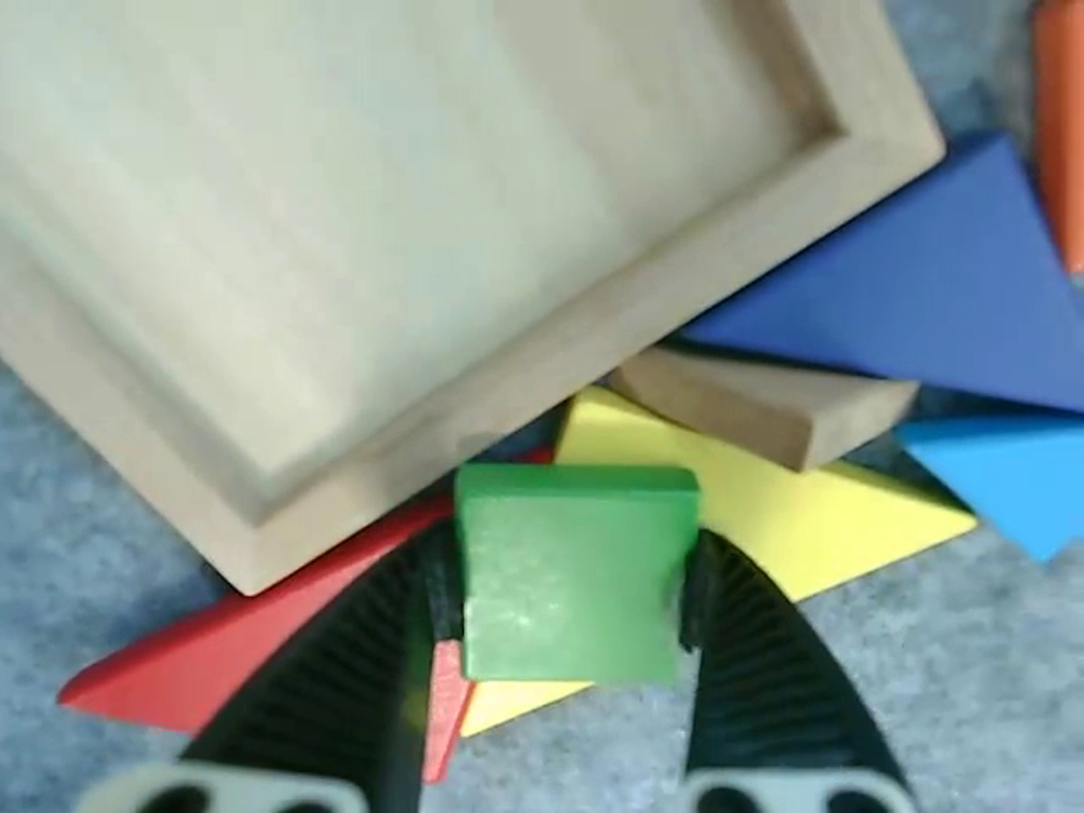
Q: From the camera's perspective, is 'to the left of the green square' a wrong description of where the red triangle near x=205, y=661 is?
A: no
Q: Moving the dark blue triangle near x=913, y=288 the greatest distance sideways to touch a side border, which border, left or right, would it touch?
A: left
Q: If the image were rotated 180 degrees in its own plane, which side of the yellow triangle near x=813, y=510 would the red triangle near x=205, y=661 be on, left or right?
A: right
